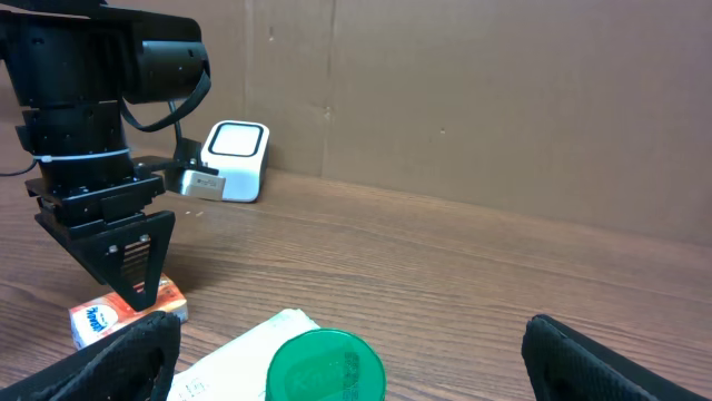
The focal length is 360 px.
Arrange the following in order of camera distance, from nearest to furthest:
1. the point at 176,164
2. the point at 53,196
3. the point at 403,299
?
1. the point at 53,196
2. the point at 176,164
3. the point at 403,299

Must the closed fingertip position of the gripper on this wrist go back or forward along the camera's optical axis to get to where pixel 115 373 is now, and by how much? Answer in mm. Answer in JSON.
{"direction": "back", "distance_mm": 24}

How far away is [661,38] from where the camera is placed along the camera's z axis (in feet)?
1.597

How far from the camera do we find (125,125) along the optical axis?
707 mm

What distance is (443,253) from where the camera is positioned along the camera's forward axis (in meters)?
0.474

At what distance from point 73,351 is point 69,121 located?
0.596 feet

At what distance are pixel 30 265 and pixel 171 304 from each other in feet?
0.615

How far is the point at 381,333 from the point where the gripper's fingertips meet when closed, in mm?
259

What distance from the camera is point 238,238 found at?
0.452 meters

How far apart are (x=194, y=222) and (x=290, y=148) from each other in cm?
23.2

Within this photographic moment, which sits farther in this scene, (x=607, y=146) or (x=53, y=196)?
(x=607, y=146)

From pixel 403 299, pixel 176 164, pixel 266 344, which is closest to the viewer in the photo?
pixel 266 344

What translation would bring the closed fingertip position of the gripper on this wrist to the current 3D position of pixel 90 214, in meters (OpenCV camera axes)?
(-0.175, -0.025, 0.144)

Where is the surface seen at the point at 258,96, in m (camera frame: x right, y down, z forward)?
(-0.163, -0.178, 0.622)

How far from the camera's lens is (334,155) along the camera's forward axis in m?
0.637

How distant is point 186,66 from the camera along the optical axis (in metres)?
0.281

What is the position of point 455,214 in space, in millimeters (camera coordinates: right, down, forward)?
(165, 24, 581)

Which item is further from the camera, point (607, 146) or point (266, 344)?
point (607, 146)

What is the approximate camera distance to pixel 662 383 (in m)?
0.060

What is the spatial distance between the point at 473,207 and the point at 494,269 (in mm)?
176

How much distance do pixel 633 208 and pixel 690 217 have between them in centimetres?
8.3

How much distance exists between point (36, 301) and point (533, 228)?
62.3cm

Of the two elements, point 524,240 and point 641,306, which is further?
point 524,240

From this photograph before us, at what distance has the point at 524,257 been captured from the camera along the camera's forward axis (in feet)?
1.591

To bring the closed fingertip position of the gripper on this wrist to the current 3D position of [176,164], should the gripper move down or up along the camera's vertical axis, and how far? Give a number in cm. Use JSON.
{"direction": "up", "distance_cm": 6.5}

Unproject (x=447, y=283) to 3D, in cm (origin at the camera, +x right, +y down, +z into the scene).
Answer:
(11.0, 9.7, 41.6)

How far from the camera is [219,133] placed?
1.839 feet
